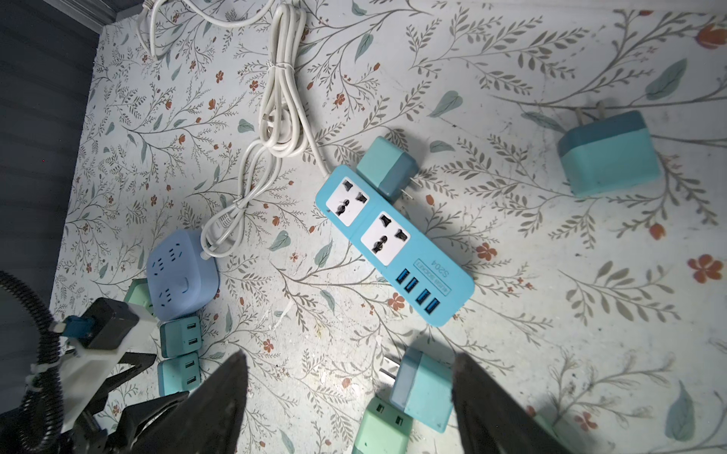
> If someone blew on the teal plug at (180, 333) from the side facing away from the middle of the photo, which way would it drift in the image, left or right?
Options: right | left
right
> Suppose the teal plug and the blue power strip switched positions. On which side of the teal plug would the blue power strip then be, left or right?
Options: left | right
left
> Suppose someone insists the blue power strip is not closer to the camera than the teal plug. Are they right or wrong?
Options: wrong | right
wrong
